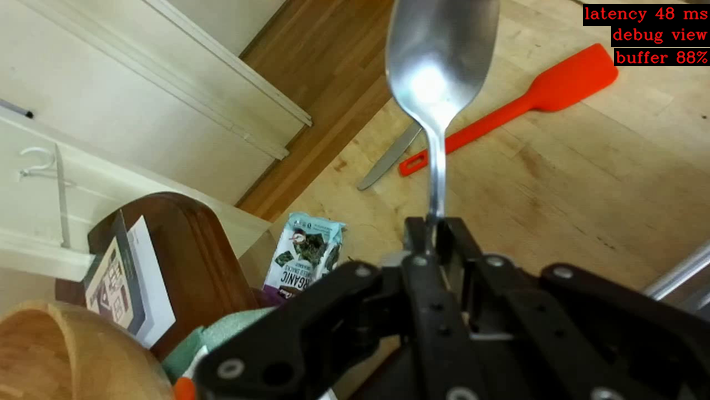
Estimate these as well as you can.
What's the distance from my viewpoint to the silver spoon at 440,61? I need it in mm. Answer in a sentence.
The camera is 156 millimeters from the silver spoon at 440,61.
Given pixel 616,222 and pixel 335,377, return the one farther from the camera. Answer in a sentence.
The more distant is pixel 616,222.
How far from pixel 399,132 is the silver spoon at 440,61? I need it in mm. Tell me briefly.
~407 millimeters
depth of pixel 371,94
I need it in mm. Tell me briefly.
Approximately 1861 millimeters.
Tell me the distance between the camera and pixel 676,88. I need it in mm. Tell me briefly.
Estimated at 398 millimeters.
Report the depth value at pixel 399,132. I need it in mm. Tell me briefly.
Estimated at 560 millimeters.
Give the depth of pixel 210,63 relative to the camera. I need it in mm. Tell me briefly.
1588 millimeters or so.
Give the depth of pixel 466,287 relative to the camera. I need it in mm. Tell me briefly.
Looks like 134 millimeters.
